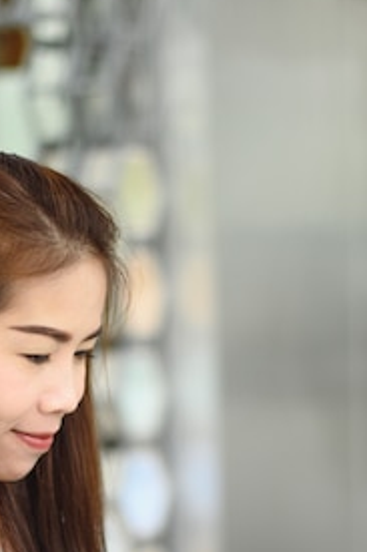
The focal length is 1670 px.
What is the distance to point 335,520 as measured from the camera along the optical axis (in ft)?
17.6

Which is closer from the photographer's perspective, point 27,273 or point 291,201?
point 27,273

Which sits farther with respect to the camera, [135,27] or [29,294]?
[135,27]

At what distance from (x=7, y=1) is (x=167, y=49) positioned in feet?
2.27

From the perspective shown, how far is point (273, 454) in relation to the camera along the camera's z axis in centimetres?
499

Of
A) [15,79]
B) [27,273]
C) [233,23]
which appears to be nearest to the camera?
[27,273]

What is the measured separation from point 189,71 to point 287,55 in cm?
55

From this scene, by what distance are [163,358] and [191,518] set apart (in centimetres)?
46

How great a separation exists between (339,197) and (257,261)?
624 millimetres

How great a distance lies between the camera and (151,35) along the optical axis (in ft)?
15.3

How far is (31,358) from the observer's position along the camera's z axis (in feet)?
4.99

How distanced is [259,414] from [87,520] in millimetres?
3216

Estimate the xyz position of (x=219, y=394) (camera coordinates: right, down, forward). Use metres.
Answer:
(0.10, 0.33, 4.73)

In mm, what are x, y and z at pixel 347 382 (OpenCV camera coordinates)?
(534, 344, 5421)

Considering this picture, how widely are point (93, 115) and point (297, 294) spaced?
1.07 metres

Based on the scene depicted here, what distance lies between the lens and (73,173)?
4313 mm

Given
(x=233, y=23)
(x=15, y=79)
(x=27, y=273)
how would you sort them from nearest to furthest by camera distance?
(x=27, y=273) < (x=15, y=79) < (x=233, y=23)

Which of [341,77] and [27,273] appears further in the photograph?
[341,77]

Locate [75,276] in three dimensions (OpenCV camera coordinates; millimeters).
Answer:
(-99, 0, 1540)

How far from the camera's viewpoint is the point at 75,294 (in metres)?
1.53

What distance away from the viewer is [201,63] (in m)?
4.76

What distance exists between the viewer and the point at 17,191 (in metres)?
1.57

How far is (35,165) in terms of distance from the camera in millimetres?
1628
